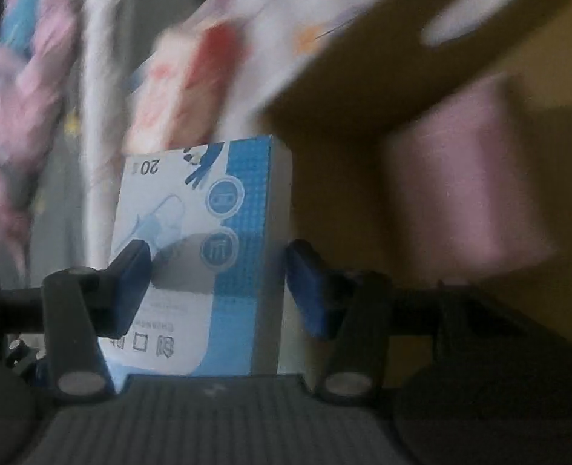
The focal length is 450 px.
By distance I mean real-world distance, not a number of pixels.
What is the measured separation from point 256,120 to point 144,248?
148 mm

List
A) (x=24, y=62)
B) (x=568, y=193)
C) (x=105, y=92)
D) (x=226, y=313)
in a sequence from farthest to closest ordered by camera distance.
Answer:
(x=24, y=62) > (x=105, y=92) > (x=568, y=193) > (x=226, y=313)

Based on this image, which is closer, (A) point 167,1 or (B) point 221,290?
(B) point 221,290

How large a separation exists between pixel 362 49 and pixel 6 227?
1.117 metres

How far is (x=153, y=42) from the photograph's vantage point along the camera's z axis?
2.496ft

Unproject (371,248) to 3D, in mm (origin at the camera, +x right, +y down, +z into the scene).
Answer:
(50, 10, 265)

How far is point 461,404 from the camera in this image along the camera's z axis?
0.194ft

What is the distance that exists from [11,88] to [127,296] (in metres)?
1.050

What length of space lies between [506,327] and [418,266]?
0.196 m

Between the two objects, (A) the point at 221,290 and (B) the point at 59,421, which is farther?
(A) the point at 221,290

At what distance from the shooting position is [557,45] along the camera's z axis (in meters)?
0.232

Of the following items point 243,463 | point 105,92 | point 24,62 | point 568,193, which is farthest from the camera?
point 24,62

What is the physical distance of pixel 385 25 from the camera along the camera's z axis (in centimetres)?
22.5

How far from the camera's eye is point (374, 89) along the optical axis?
266mm

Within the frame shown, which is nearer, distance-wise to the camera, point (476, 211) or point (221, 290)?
point (221, 290)

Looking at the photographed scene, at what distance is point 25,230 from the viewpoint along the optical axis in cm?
105.8

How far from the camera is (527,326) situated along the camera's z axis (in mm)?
76

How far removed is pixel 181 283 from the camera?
13.7cm

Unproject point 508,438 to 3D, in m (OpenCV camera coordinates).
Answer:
(0.031, 0.029, 0.052)

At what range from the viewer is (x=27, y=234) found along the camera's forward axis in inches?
41.90

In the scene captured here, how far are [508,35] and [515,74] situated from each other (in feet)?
0.082

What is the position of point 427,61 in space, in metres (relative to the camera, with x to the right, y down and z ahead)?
(0.090, -0.100, 0.257)

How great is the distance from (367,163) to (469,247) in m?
0.091
